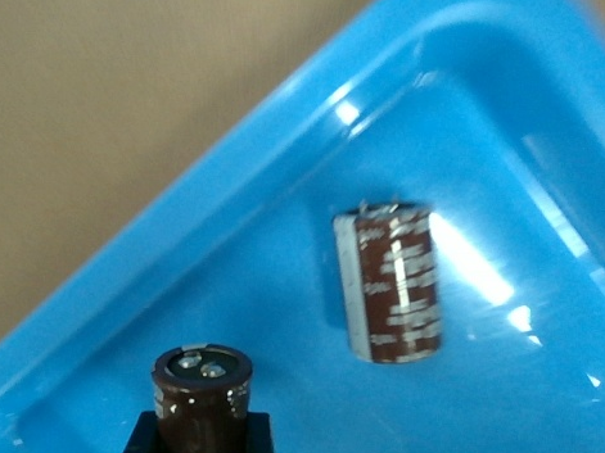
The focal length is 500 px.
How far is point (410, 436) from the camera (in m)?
0.187
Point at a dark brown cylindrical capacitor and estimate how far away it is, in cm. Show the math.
Pixel: (383, 240)
Edge pixels: (344, 288), (434, 279)
Size in pixels = √((434 - 344)² + (288 - 279)²) = 90 px
Physical size ≈ 2.6 cm
Distance from the camera = focal length × physical size / size in pixels = 500 × 2.6 / 90 = 14.4 cm
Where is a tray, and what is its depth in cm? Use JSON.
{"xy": [475, 95], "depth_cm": 15.5}
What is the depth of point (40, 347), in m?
0.161
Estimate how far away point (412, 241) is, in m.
0.142
